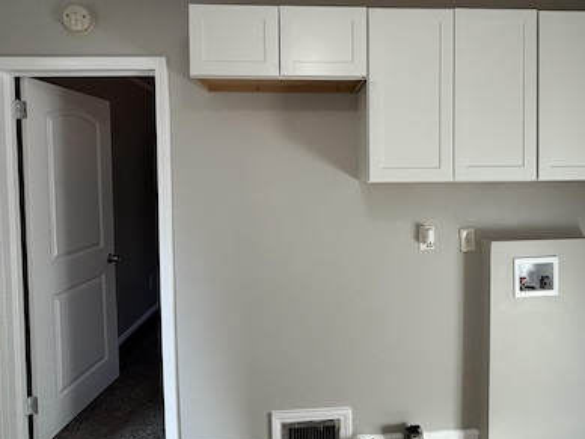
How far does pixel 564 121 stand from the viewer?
1683 mm

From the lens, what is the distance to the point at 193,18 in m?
1.65

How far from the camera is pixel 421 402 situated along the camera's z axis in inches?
86.5

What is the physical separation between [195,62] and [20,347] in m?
1.71

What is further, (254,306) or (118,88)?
(118,88)

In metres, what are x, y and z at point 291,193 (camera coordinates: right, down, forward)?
(0.00, -0.14, 2.07)

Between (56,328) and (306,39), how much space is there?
2.09m

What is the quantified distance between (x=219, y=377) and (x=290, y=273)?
2.09 feet

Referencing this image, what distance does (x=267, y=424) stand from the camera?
2.22m

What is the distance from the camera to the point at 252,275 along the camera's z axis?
213cm

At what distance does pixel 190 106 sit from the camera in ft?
6.66

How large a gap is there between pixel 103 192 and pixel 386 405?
87.3 inches

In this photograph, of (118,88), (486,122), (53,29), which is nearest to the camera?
(486,122)

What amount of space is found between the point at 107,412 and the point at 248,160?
1844 mm

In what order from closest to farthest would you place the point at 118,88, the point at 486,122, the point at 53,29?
the point at 486,122 → the point at 53,29 → the point at 118,88

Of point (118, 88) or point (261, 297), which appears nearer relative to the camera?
point (261, 297)

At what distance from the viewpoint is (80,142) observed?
261cm

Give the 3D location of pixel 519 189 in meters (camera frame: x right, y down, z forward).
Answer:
(1.19, -0.16, 2.03)

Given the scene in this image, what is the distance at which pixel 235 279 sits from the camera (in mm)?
2139

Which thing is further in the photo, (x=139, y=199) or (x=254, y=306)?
(x=139, y=199)

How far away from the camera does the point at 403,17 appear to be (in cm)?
163

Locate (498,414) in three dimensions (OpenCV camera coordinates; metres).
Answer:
(1.03, 0.96, 2.06)

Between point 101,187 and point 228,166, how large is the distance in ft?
4.06
